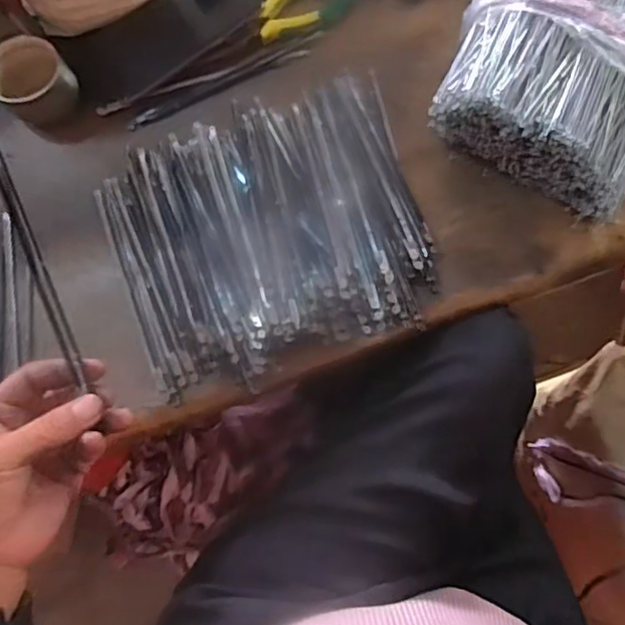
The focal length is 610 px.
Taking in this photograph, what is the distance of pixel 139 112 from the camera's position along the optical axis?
55.8 centimetres

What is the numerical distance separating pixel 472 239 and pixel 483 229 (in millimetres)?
13

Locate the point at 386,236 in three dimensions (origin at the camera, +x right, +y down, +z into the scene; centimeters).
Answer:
(6.4, -6.2, 48.2)

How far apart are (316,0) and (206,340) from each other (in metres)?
0.327

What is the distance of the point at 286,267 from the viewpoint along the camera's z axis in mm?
479

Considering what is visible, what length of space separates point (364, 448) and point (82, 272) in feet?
0.891

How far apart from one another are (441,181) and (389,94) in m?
0.090

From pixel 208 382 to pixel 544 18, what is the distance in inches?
15.09

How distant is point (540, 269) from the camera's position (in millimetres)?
489

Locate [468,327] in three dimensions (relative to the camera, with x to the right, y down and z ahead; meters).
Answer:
(0.132, 0.010, 0.484)

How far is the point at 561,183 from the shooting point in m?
0.464

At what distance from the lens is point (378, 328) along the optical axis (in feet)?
1.566

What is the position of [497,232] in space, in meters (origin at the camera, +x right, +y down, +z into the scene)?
(0.163, -0.070, 0.502)

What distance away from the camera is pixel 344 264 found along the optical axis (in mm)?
475

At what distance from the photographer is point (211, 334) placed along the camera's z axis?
48.7cm

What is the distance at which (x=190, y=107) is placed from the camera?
552 mm

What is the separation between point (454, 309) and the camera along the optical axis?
485 millimetres
